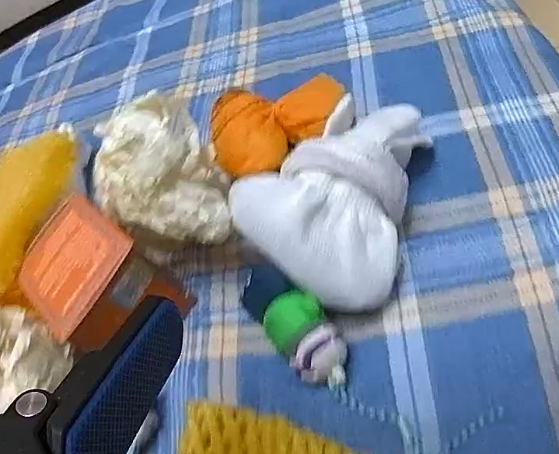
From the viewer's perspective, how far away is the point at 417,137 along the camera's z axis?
176 millimetres

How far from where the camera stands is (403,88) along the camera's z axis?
220 mm

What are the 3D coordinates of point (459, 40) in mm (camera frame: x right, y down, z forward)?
(93, -98, 226)

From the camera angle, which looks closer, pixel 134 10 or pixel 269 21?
pixel 269 21

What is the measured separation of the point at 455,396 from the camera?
0.141 meters

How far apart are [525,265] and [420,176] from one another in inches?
2.28

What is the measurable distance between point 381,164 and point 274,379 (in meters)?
0.084

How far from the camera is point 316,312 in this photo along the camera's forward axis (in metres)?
0.153

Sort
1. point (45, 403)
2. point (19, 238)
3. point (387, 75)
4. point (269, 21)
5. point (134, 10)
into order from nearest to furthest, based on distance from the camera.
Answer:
point (45, 403) → point (19, 238) → point (387, 75) → point (269, 21) → point (134, 10)

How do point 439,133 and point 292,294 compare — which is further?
point 439,133

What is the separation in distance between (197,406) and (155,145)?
0.087 m

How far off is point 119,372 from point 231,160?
0.129 m

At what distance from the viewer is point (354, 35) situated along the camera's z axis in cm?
25.3

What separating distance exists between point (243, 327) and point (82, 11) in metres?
0.361

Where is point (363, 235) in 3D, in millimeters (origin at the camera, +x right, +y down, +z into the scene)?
(27, 3, 154)

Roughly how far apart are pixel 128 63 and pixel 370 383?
0.265 meters

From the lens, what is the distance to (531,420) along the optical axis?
0.128m

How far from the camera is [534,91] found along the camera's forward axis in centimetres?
19.2

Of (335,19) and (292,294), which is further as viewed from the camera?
(335,19)

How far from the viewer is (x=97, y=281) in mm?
156

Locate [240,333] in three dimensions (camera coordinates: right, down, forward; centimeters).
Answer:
(-1.6, 4.0, 17.9)

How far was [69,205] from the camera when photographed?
0.593 feet

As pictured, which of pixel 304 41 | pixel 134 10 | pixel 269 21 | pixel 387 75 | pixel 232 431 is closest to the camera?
pixel 232 431
